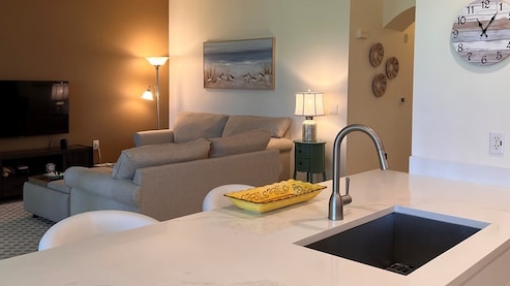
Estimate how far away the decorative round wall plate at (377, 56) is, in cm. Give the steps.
Edges: (376, 42), (376, 67)
Real size: about 30.5 cm
Size in the image = 67 - 42 = 25 px
Focal length: about 470 px
Depth = focal length * real size / size in the image = 470 * 30.5 / 25 = 573.4 cm
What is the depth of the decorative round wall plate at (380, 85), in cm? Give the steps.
Edges: (381, 73), (378, 98)
Real size: about 30.8 cm
Size in the image = sqrt((381 - 378)^2 + (98 - 73)^2) = 25 px
Depth = focal length * real size / size in the image = 470 * 30.8 / 25 = 579.0 cm
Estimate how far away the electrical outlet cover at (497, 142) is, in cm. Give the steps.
Edges: (496, 132), (496, 155)
Real size: about 10.8 cm
Size in the image = 155 - 132 = 23 px
Depth = focal length * real size / size in the image = 470 * 10.8 / 23 = 220.7 cm
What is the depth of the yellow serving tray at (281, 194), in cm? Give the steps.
Edges: (233, 204), (326, 186)
Real size: about 35.3 cm
Size in the image = sqrt((326 - 233)^2 + (204 - 186)^2) = 95 px
Depth = focal length * real size / size in the image = 470 * 35.3 / 95 = 174.6 cm
